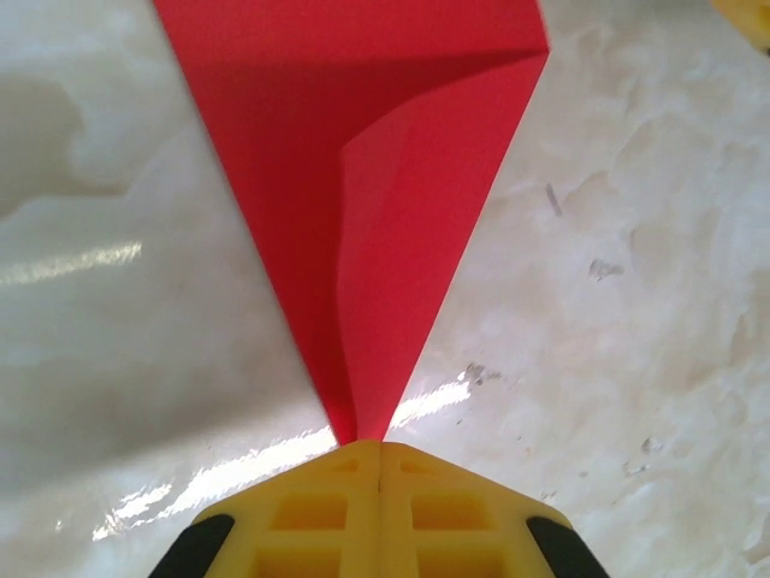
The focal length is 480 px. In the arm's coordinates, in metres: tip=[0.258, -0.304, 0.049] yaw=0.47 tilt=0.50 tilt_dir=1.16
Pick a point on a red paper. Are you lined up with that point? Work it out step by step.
Red paper: at (362, 181)
Where the gripper would land: (329, 405)
Offset right in the image ≈ 0.009 m
Offset up in the image ≈ 0.058 m
Image right, in the arm's axes = (cos(yaw), sin(yaw)) = (cos(0.47), sin(0.47)) = (0.892, 0.453)
Image up, in the arm's axes = (-sin(yaw), cos(yaw)) = (-0.453, 0.892)
Move = offset right × image right + offset up × image up = 0.009 × (0.892, 0.453) + 0.058 × (-0.453, 0.892) = (-0.018, 0.056) m
Goal = tip + move = (0.258, -0.304) + (-0.018, 0.056) = (0.240, -0.248) m
Length of the move = √((-0.018)² + 0.056²) = 0.059 m
Lined up (within 0.02 m)? 0.059 ≥ 0.02, so no
